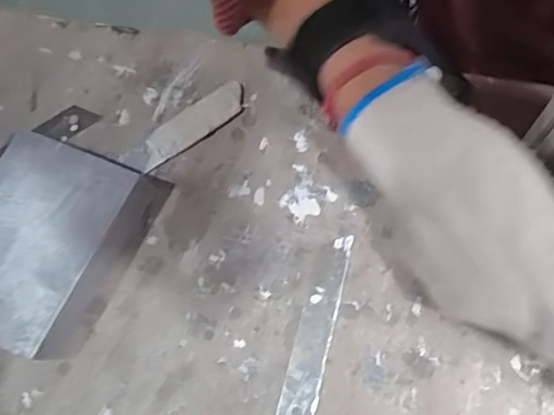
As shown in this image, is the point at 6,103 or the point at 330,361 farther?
the point at 6,103

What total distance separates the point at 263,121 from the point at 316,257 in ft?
0.284

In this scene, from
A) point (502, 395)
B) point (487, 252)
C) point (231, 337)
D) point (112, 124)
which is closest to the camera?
point (487, 252)

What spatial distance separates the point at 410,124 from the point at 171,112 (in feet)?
0.560

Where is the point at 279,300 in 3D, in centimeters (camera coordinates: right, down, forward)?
(0.2, 4.8, 29.2)

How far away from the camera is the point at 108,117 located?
0.340 m

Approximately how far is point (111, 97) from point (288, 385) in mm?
196

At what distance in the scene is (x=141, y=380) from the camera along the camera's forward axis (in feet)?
0.960

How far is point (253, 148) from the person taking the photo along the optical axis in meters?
0.318

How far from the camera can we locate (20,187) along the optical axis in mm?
304

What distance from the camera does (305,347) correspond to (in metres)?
0.283

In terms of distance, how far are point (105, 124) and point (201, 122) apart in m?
0.058

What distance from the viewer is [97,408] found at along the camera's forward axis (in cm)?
29.2

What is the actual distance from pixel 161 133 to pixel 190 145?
1.8 cm

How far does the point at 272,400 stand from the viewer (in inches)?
10.97

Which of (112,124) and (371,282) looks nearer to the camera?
(371,282)

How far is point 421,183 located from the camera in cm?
20.3

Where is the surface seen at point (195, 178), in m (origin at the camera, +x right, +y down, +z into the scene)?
(-0.044, -0.017, 0.319)

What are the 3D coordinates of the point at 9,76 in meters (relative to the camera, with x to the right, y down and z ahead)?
(-0.157, -0.080, 0.356)

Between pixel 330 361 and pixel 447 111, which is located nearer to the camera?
pixel 447 111

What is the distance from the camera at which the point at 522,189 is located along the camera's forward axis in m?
0.182

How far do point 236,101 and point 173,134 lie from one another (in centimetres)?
4.0

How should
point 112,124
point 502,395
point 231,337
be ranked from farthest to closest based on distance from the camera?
point 112,124 > point 231,337 > point 502,395
